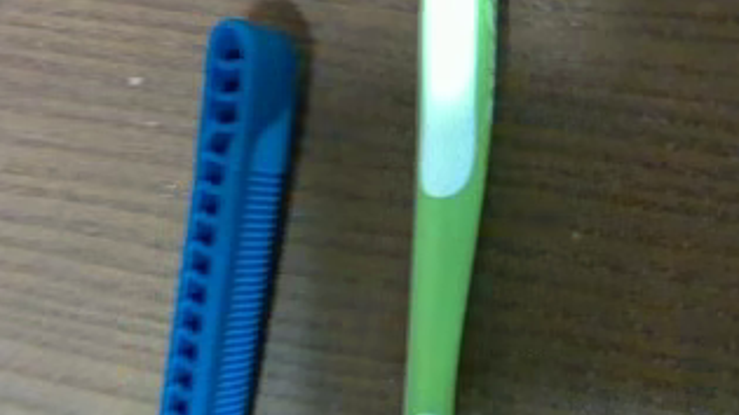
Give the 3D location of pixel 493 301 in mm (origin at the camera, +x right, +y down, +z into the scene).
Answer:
(19, 14, 113)

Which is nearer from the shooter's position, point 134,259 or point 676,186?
point 676,186

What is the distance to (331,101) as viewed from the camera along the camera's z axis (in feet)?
0.39

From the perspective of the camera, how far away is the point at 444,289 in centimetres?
10.6

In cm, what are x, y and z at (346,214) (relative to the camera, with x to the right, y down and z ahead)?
(-0.3, 0.1, 12.0)

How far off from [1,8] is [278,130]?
0.05m

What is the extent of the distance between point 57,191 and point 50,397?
0.04 meters

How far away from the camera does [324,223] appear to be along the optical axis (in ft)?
0.40

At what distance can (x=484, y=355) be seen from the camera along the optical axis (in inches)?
4.48

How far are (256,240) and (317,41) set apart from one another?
0.03 m

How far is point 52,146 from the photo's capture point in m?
0.13

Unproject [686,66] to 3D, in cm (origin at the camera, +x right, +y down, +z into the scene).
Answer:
(4.5, -2.0, 10.5)

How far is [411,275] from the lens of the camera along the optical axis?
0.12 meters

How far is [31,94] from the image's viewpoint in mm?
135

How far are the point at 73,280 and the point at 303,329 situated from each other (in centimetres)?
4.0

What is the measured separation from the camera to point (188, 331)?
118 mm

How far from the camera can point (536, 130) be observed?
11.1 centimetres

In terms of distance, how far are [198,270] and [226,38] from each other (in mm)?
34
